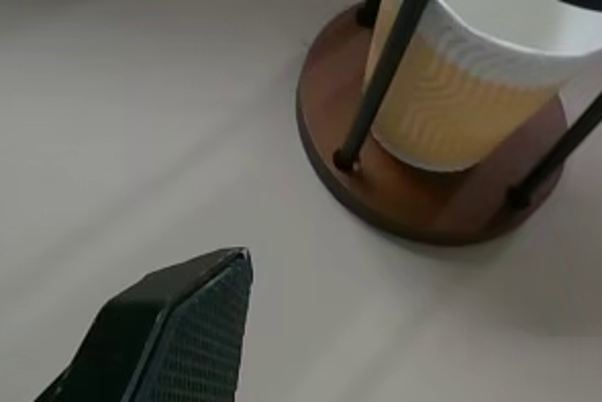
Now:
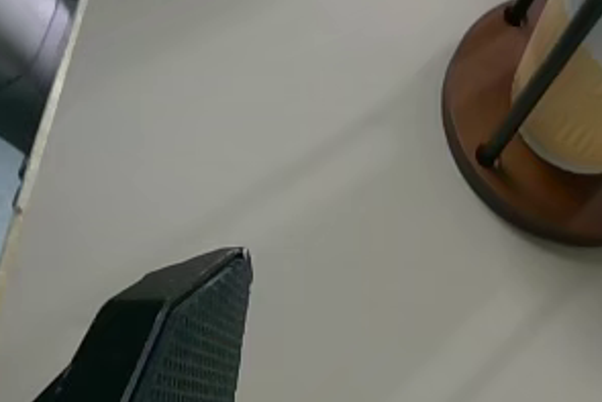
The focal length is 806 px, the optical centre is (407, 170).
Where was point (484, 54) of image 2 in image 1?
[337, 57]
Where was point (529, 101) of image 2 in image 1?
[375, 98]
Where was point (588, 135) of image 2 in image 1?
[442, 127]
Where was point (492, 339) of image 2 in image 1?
[363, 354]
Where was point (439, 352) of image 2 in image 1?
[306, 373]
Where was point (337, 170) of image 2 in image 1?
[182, 187]
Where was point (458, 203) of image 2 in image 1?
[316, 211]
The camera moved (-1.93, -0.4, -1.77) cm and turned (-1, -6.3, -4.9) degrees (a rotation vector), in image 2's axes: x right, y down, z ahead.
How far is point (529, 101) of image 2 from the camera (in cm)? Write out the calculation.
Match in image 1: (375, 98)
Lens distortion: small
Corrected for the turn = (375, 98) rotated by (1, 6.3, 4.9) degrees = (471, 85)
Parallax in x = 471 - 529 = -58 px
Pixels from centre = 471 - 407 = 64 px
Depth = (focal length · move right - pixels from centre · move ahead) / parallax = (806 · (-1.93) - 64 · (-1.77)) / (-58) = (-1555.58 - (-113.28)) / (-58) = -1442.3 / (-58) = 24.9 cm
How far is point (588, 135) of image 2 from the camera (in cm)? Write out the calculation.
Match in image 1: (442, 127)
Lens distortion: small
Corrected for the turn = (442, 127) rotated by (1, 6.3, 4.9) degrees = (536, 119)
Parallax in x = 536 - 588 = -52 px
Pixels from centre = 536 - 407 = 129 px
Depth = (focal length · move right - pixels from centre · move ahead) / parallax = (806 · (-1.93) - 129 · (-1.77)) / (-52) = (-1555.58 - (-228.33)) / (-52) = -1327.25 / (-52) = 25.5 cm
